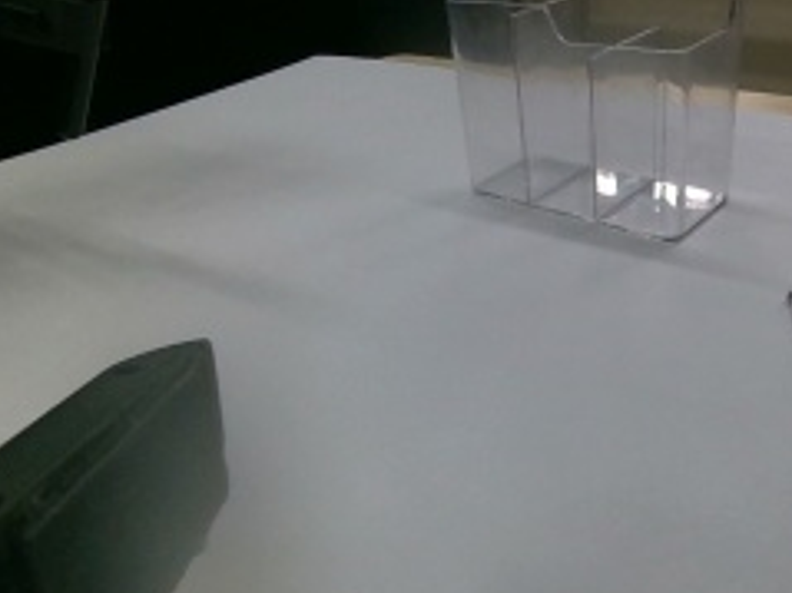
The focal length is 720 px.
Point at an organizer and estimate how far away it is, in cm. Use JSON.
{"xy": [598, 61], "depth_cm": 30.1}
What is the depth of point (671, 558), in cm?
18.8
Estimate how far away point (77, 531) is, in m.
0.060
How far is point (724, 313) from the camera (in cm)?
27.7
